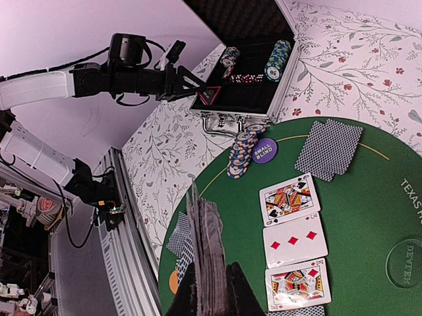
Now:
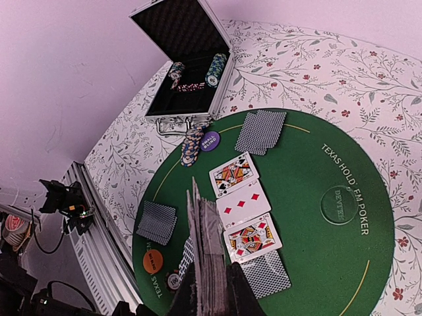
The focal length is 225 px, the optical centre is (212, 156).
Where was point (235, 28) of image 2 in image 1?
[299, 11]
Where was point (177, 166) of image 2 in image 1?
[222, 175]
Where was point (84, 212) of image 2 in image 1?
[115, 208]
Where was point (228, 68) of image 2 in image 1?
[292, 60]
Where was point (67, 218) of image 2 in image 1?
[98, 210]
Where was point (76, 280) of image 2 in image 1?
[99, 276]
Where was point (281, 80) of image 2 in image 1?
[357, 83]
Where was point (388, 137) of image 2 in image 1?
out of view
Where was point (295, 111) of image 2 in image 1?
[373, 127]
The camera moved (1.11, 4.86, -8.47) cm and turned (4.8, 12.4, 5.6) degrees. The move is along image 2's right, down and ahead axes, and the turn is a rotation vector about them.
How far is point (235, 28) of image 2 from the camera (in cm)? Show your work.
In image 1: (299, 11)
Lens distortion: too large to triangulate
Depth: about 64.7 cm
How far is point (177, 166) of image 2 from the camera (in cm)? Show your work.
In image 1: (222, 175)
Lens distortion: small
Without the rotation = (222, 175) rotated by (-4.8, -12.4, -5.6) degrees = (176, 196)
Shift in y = 196 - 166 = 30 px
Pixels from centre = 196 - 156 = 40 px
Depth = (focal length * move down - pixels from centre * move ahead) / shift = (225 * 4.86 - 40 * (-8.47)) / 30 = (1093.5 - (-338.8)) / 30 = 1432.3 / 30 = 47.7 cm
